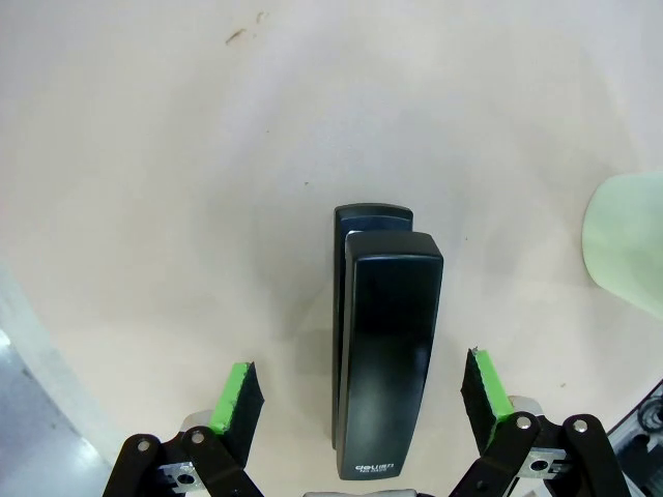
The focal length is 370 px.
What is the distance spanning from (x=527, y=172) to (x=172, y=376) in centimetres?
19.9

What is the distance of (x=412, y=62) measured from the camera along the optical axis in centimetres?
14.5

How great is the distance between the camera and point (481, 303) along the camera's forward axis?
170mm

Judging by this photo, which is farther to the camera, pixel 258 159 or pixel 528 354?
pixel 528 354

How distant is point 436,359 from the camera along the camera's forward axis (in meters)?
0.17

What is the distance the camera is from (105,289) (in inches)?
6.13

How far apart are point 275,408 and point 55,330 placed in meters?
0.13

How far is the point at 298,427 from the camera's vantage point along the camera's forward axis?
177 mm

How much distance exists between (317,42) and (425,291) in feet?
0.37

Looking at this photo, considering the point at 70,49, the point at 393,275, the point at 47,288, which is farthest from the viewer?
the point at 47,288

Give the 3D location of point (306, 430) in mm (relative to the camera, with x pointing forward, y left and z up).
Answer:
(178, 17, -83)

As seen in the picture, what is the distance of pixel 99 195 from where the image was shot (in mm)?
147

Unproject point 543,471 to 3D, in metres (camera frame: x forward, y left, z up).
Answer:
(0.090, -0.062, -0.062)

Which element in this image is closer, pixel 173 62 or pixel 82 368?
pixel 173 62

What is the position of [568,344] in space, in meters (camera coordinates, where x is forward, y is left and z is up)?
(0.180, -0.129, -0.044)

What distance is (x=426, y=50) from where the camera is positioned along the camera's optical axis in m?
0.14

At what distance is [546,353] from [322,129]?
6.40 inches

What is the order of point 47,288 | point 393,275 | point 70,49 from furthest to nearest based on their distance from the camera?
1. point 47,288
2. point 70,49
3. point 393,275

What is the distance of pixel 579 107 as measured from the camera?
0.15 meters

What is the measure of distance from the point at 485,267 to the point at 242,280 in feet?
0.36

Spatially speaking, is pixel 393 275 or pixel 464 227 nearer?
pixel 393 275

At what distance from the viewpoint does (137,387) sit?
167mm

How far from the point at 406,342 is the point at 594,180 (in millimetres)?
141
